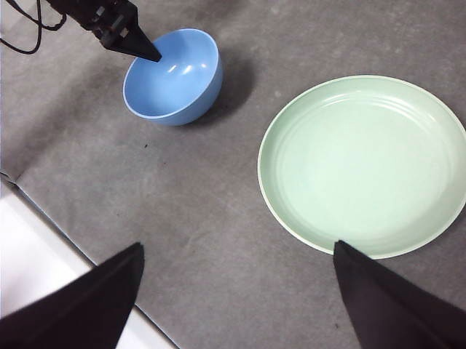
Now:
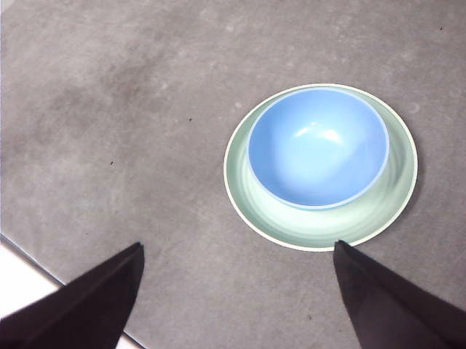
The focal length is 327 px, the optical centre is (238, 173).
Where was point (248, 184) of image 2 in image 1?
[282, 179]
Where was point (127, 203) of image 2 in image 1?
[158, 188]
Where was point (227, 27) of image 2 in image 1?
[272, 10]
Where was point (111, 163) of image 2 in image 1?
[146, 146]
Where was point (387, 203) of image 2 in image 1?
[434, 213]
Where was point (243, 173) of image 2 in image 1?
[278, 168]
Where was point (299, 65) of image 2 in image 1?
[347, 54]
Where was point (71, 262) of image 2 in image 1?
[102, 242]
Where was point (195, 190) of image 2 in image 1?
[226, 181]
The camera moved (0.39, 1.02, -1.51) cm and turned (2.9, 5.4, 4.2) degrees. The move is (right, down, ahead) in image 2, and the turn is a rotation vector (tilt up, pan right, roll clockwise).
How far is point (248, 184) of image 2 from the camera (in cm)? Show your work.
In image 1: (282, 179)
Lens distortion: small
Corrected for the turn = (282, 179) rotated by (-2.9, -5.4, -4.2) degrees = (252, 193)
Disparity in y = 193 − 184 = 9 px, too small to triangulate
Depth by eye ≈ 38.2 cm
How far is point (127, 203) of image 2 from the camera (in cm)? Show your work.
In image 1: (158, 188)
Lens distortion: small
Corrected for the turn = (158, 188) rotated by (-2.9, -5.4, -4.2) degrees = (126, 212)
Disparity in y = 212 − 203 = 9 px, too small to triangulate
Depth by eye ≈ 41.5 cm
